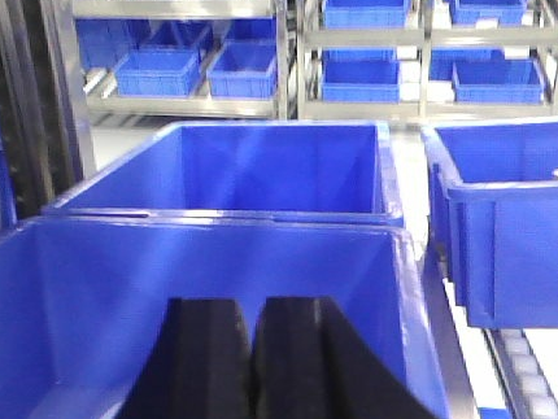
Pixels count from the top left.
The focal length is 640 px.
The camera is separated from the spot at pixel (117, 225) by 22.7 inches.
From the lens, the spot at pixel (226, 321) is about 4.2 inches away.
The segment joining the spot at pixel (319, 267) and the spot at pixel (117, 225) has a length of 7.3 inches.
